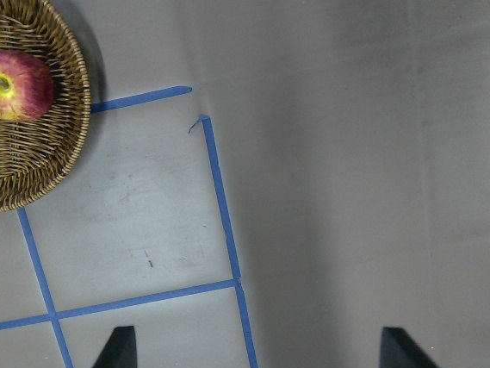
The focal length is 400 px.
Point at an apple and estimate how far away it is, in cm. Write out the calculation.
Pixel: (12, 79)
Edge pixels: (13, 50), (13, 121)
Apparent size = 121 − 50 = 71 px
Actual size ≈ 6.7 cm
Distance = focal length × actual size / apparent size = 400 × 6.7 / 71 = 37.7 cm
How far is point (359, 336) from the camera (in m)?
0.525
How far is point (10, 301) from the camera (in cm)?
51.1
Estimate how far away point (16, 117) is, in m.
0.401
